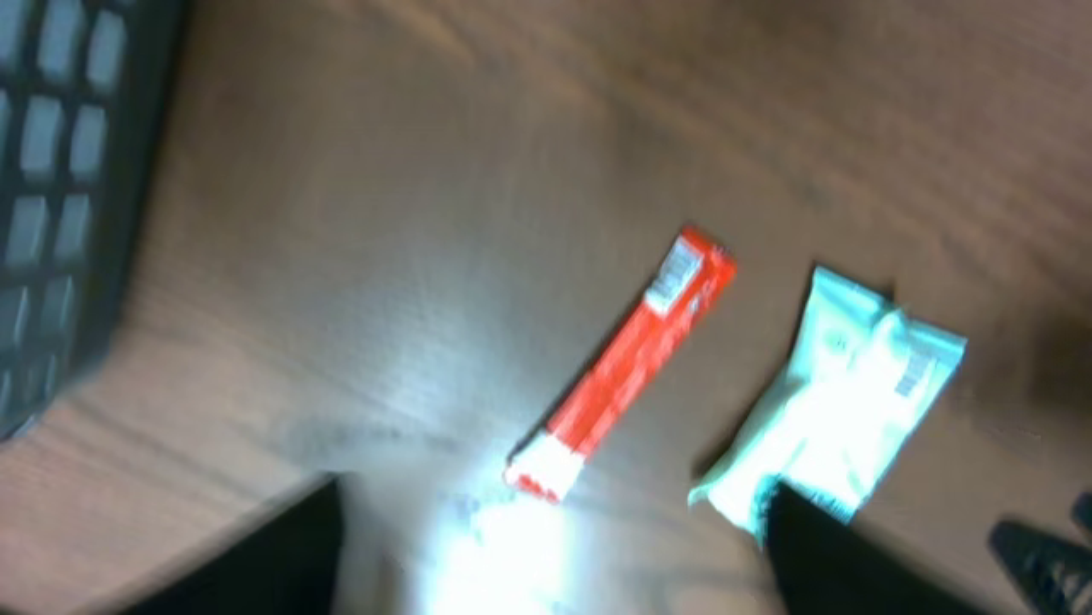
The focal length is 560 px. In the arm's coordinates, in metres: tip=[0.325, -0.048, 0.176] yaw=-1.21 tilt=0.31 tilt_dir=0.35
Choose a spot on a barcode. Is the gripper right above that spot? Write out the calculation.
Barcode: at (679, 265)
Where the gripper would land: (548, 320)
Error right in the image: about 0.063 m
Error up in the image: about 0.029 m
Image right, in the arm's axes = (cos(yaw), sin(yaw)) = (cos(-1.21), sin(-1.21)) = (0.353, -0.936)
Image up, in the arm's axes = (-sin(yaw), cos(yaw)) = (0.936, 0.353)
Move = error right * image right + error up * image up = 0.063 * (0.353, -0.936) + 0.029 * (0.936, 0.353) = (0.049, -0.049) m
New position = tip + move = (0.325, -0.048) + (0.049, -0.049) = (0.374, -0.097) m
Distance to move = sqrt(0.049^2 + (-0.049)^2) = 0.069 m
Lined up (within 0.02 m)? 0.069 >= 0.02, so no
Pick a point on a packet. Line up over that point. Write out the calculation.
Packet: at (843, 404)
Where the gripper would land: (548, 320)
Error right in the image: about 0.138 m
Error up in the image: about -0.034 m
Image right, in the arm's axes = (cos(yaw), sin(yaw)) = (cos(-1.21), sin(-1.21)) = (0.353, -0.936)
Image up, in the arm's axes = (-sin(yaw), cos(yaw)) = (0.936, 0.353)
Move = error right * image right + error up * image up = 0.138 * (0.353, -0.936) + (-0.034) * (0.936, 0.353) = (0.017, -0.141) m
New position = tip + move = (0.325, -0.048) + (0.017, -0.141) = (0.342, -0.189) m
Distance to move = sqrt(0.017^2 + (-0.141)^2) = 0.142 m
Lined up to begin with (within 0.02 m)? 0.142 >= 0.02, so no
